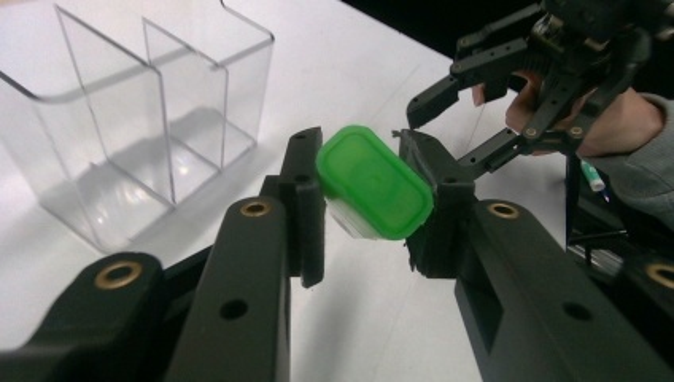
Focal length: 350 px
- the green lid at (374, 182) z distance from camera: 82 millimeters
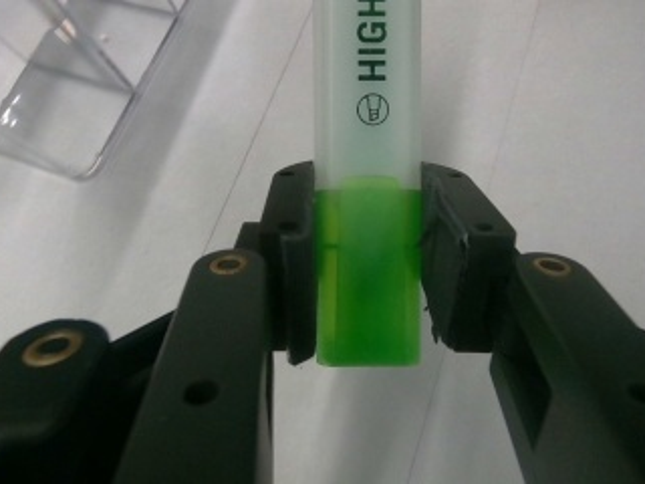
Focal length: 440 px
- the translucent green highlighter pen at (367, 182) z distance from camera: 88 millimeters
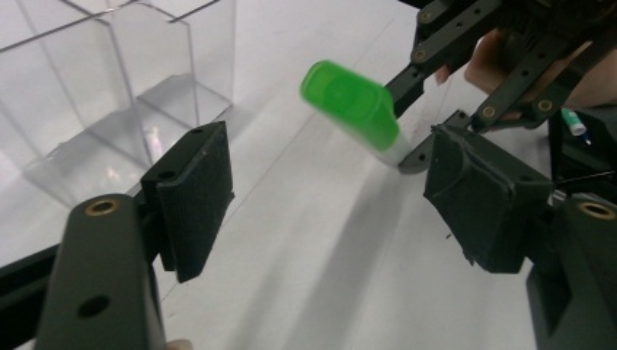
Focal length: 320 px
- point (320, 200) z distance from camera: 209 millimeters
